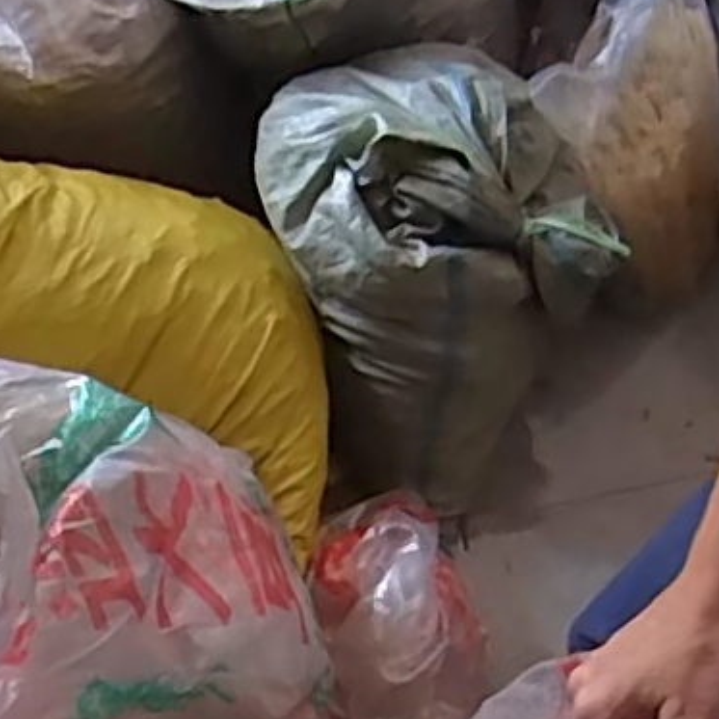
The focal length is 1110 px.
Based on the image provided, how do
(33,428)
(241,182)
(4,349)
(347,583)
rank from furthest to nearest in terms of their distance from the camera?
(241,182), (347,583), (4,349), (33,428)

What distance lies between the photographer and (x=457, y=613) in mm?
1216

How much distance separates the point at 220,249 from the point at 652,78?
0.62 m

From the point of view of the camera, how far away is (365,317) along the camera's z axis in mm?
1242

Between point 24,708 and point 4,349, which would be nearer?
point 24,708

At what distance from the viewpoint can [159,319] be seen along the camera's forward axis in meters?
1.16

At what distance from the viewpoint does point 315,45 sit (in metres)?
1.36

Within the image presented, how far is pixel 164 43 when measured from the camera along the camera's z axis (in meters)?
1.33

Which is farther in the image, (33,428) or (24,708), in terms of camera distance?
(33,428)

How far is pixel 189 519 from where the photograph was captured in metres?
0.97

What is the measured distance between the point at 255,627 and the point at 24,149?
72.4 cm

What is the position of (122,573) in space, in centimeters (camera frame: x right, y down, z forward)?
(-18.5, 16.7, 85.6)

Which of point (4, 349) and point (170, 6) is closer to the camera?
point (4, 349)

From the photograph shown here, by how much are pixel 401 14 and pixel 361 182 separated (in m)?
0.31

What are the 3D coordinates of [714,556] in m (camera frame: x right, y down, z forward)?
(0.150, 0.083, 0.468)

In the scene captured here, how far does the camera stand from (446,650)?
116.6 centimetres

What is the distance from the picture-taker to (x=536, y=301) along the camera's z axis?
1313 mm

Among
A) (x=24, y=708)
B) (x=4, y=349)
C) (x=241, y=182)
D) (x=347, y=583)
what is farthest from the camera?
(x=241, y=182)

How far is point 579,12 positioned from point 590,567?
81.7cm

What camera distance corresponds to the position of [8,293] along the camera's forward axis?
109.3 cm

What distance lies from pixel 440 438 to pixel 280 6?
1.735 ft

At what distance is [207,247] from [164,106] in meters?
0.24

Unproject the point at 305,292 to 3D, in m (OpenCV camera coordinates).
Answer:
(-0.062, -0.077, 1.290)
